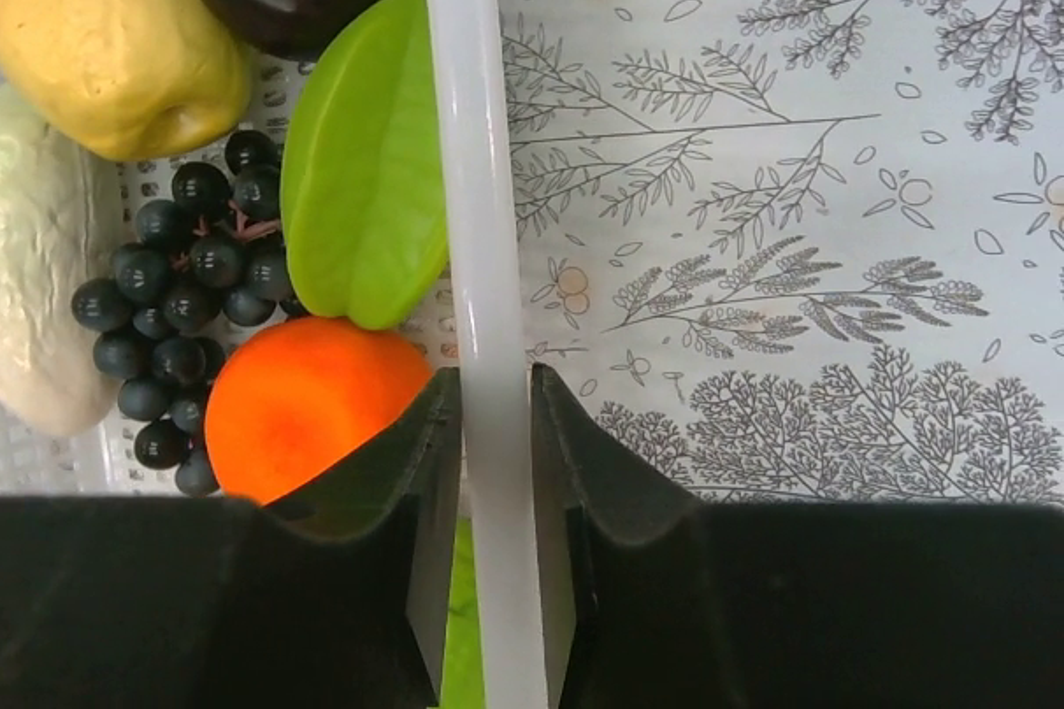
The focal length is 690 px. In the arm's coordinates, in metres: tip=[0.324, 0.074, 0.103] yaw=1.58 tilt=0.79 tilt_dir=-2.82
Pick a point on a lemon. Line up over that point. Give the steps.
Lemon: pixel (102, 32)
Spot straight below the gripper: (496, 384)
Gap right in the picture ≈ -0.117 m
Gap up in the picture ≈ 0.086 m
Picture right, in the arm's axes = (cos(yaw), sin(yaw)) = (cos(1.58), sin(1.58)) = (-0.009, 1.000)
Picture up, in the arm's axes = (-sin(yaw), cos(yaw)) = (-1.000, -0.009)
Move = gap right × picture right + gap up × picture up = -0.117 × (-0.009, 1.000) + 0.086 × (-1.000, -0.009) = (-0.085, -0.118) m
Goal = tip + move = (0.324, 0.074) + (-0.085, -0.118) = (0.239, -0.044) m
Length of the move = √((-0.085)² + (-0.118)²) = 0.145 m
Already lined up (within 0.02 m)? 0.145 ≥ 0.02, so no
